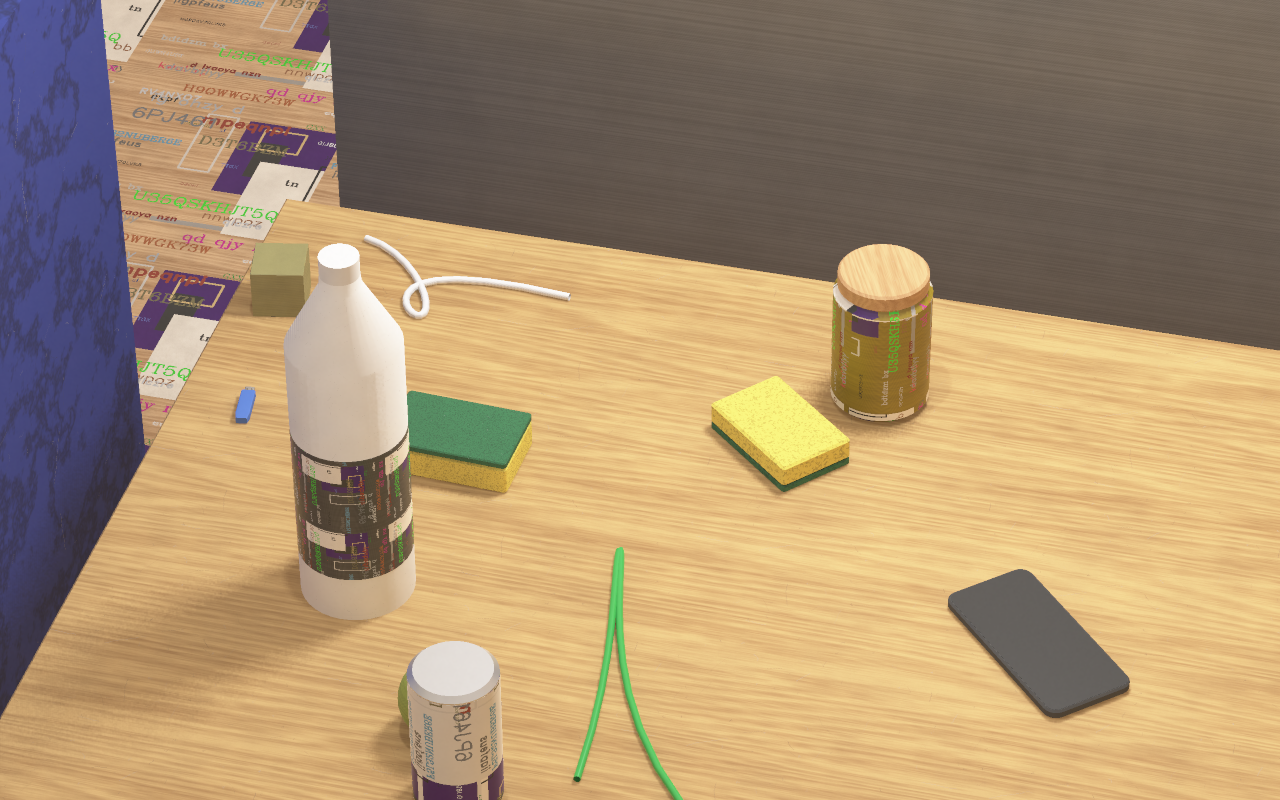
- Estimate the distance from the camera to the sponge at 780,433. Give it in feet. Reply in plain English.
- In this image, the depth of the sponge at 780,433 is roughly 11.3 feet.
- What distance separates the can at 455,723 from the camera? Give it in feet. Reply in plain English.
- From where the picture was taken, the can at 455,723 is about 10.1 feet away.
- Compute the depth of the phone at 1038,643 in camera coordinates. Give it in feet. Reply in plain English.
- The phone at 1038,643 lies at roughly 10.8 feet from the camera.
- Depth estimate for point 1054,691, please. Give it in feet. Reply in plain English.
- Point 1054,691 appears at a camera distance of 10.7 feet.
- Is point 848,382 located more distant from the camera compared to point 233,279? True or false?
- false
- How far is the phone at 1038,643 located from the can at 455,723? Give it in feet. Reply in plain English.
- The 3D distance between the phone at 1038,643 and the can at 455,723 comes to 1.6 feet.
